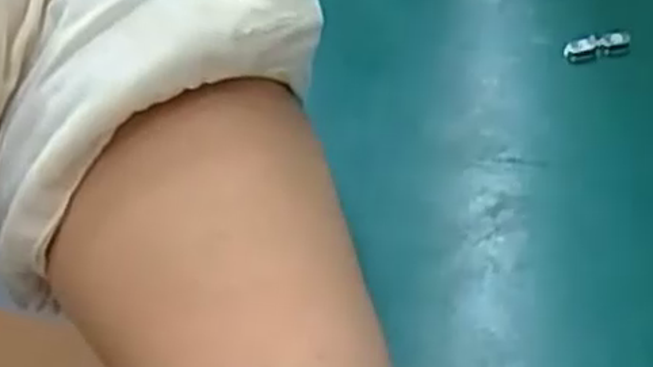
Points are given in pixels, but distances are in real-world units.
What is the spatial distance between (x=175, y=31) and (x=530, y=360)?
133 millimetres

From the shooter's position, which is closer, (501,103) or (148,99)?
(148,99)

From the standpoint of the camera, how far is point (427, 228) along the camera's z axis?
31.4cm

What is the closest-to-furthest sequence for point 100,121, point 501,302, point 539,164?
1. point 100,121
2. point 501,302
3. point 539,164

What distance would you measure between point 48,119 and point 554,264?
0.153 metres

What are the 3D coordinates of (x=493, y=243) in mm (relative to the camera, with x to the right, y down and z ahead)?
(53, 19, 301)

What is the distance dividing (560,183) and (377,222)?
0.208 ft

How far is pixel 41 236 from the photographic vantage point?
258mm

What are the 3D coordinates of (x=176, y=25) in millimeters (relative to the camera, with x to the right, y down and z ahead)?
(-38, -41, 252)

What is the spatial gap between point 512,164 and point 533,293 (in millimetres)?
52

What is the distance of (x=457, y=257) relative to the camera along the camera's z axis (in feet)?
0.979

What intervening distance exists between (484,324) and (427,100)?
4.08 inches

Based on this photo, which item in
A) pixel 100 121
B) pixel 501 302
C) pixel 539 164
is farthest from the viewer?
pixel 539 164

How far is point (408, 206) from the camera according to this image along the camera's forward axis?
32.4 cm

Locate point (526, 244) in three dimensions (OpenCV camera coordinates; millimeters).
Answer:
(64, 20, 300)

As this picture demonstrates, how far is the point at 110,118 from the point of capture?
0.250m

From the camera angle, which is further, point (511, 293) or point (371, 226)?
point (371, 226)

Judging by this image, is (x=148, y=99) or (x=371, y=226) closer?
(x=148, y=99)

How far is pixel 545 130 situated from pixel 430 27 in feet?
0.305

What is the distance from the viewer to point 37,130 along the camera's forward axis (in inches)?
10.33

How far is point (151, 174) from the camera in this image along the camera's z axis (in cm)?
24.5

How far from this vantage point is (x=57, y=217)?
0.258m

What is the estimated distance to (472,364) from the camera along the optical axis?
0.273 m
